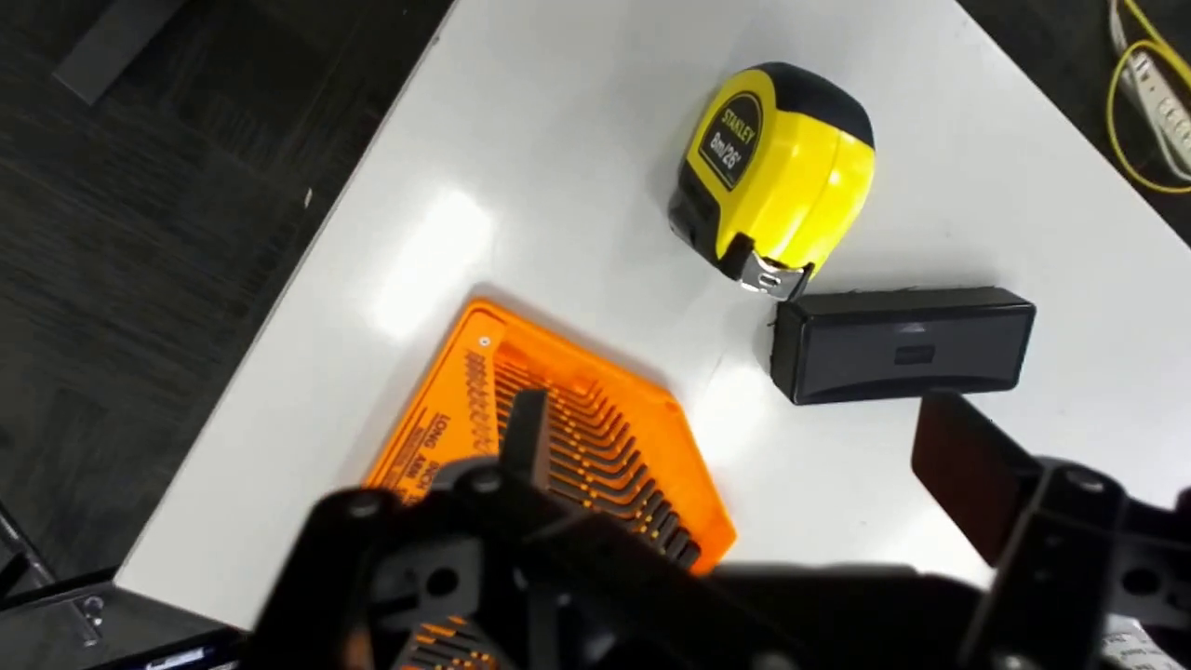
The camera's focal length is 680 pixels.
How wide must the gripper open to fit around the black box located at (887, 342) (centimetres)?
Just about 5.2 centimetres.
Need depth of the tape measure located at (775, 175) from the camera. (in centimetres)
Roughly 23.2 centimetres from the viewpoint.
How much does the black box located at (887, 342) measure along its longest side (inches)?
5.0 inches or so.
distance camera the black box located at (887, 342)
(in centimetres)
Its depth is about 32.4 centimetres.
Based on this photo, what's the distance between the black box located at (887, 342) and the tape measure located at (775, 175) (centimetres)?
About 13.3 centimetres apart.
